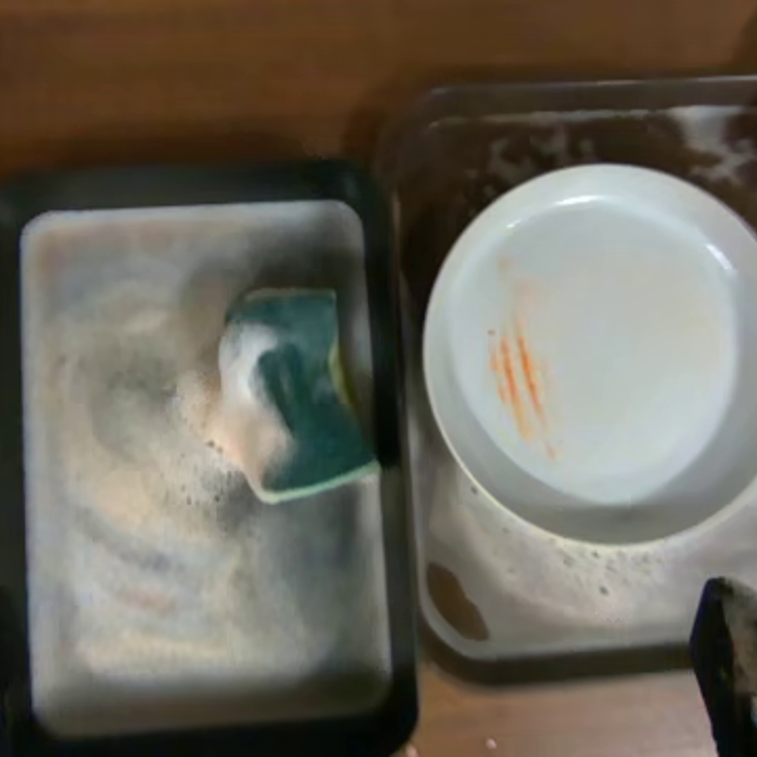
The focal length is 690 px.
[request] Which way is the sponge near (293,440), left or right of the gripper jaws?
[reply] Left
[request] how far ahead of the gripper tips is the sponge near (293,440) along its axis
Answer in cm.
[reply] 19.4 cm
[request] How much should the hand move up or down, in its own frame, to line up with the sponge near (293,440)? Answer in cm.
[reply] 8.8 cm down
